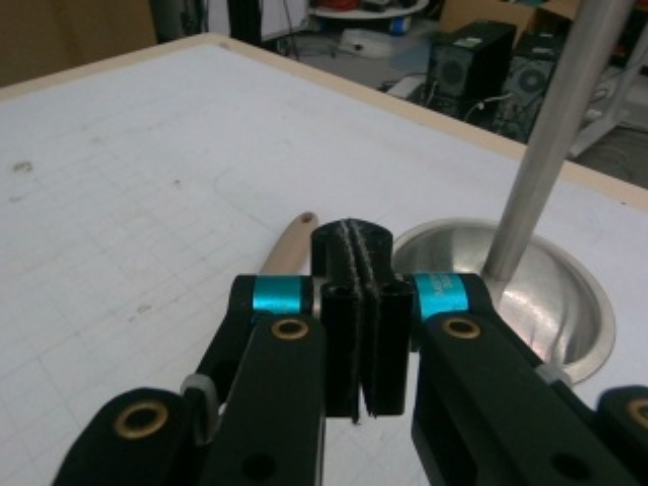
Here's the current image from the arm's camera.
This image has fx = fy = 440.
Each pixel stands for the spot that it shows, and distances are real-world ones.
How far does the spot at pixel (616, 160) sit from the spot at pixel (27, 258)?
The distance is about 185.2 cm.
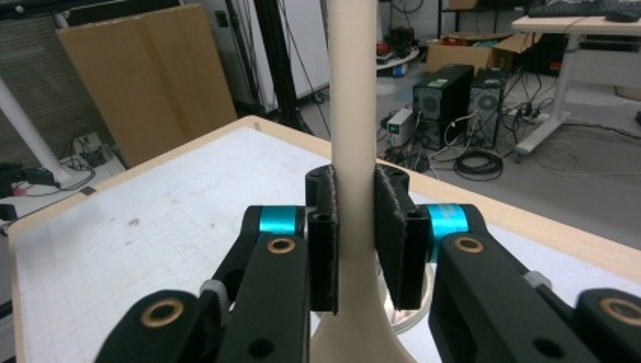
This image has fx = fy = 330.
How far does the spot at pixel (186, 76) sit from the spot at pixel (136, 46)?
The distance is about 29.7 cm.
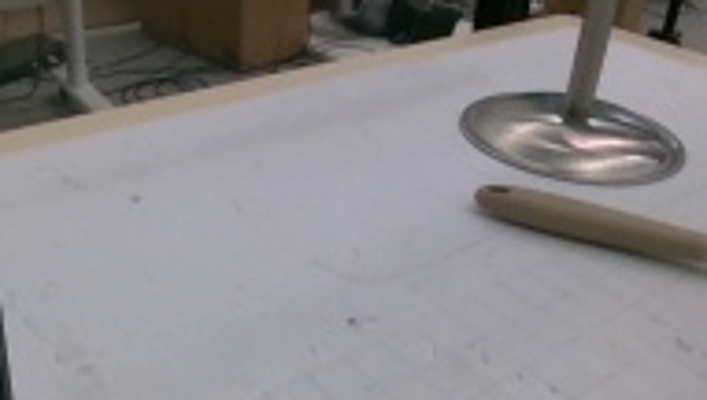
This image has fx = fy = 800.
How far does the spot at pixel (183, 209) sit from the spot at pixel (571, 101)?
The distance is about 27.3 cm.
